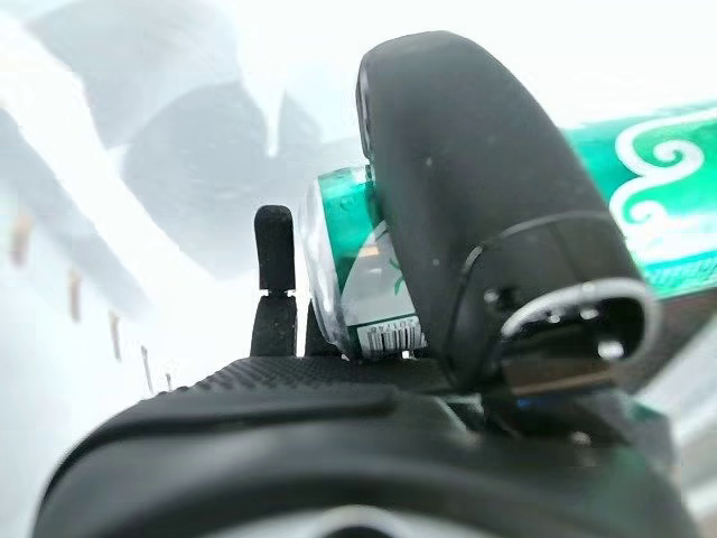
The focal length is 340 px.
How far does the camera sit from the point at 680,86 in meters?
0.170

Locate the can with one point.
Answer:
(360,280)
